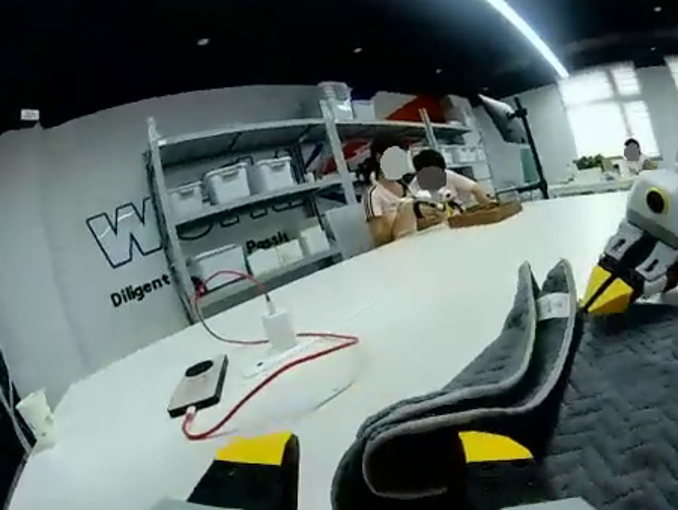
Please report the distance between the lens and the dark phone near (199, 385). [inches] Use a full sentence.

Seen from the camera, the dark phone near (199, 385) lies at a depth of 15.4 inches.

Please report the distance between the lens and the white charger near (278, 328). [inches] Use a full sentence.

Seen from the camera, the white charger near (278, 328) lies at a depth of 18.3 inches.

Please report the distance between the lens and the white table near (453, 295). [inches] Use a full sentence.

Seen from the camera, the white table near (453, 295) lies at a depth of 19.1 inches.

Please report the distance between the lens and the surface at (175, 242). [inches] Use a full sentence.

Seen from the camera, the surface at (175, 242) lies at a depth of 72.2 inches.

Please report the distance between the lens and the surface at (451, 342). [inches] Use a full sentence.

Seen from the camera, the surface at (451, 342) lies at a depth of 13.2 inches.

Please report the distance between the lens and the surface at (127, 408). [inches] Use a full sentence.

Seen from the camera, the surface at (127, 408) lies at a depth of 15.4 inches.

